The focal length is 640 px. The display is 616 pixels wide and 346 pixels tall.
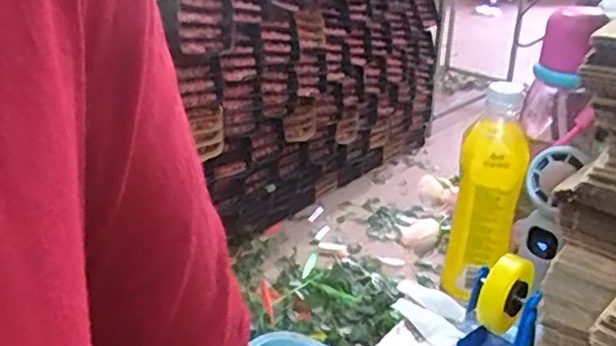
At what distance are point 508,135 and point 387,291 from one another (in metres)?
1.67

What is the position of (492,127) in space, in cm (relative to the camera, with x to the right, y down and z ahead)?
(17.8, -4.4, 62.1)

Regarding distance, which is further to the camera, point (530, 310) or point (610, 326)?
point (530, 310)

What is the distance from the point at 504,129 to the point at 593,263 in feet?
0.70

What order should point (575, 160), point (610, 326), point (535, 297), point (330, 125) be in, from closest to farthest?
point (610, 326) → point (535, 297) → point (575, 160) → point (330, 125)

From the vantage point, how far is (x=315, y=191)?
2.99m

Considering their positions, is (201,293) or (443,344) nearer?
(201,293)

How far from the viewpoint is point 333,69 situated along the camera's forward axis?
2.58 metres

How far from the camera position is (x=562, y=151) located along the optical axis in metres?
0.58

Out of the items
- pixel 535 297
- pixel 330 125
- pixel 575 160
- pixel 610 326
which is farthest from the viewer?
pixel 330 125

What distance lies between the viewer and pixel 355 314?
2089mm

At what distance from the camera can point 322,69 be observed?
255.3 centimetres

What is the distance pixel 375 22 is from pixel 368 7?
0.458 feet

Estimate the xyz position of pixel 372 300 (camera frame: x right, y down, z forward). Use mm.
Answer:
(215, 429, 2153)

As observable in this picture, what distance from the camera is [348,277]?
7.733ft

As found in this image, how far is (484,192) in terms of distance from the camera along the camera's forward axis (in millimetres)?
616

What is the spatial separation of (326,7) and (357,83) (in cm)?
48.5

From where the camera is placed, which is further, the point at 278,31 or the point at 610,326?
the point at 278,31

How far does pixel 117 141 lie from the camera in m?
0.21

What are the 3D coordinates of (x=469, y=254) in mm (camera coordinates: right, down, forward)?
(161, 81, 641)

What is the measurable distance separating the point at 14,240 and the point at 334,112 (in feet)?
8.73

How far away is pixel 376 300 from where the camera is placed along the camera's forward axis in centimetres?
214.6

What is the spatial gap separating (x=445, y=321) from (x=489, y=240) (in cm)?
9.0
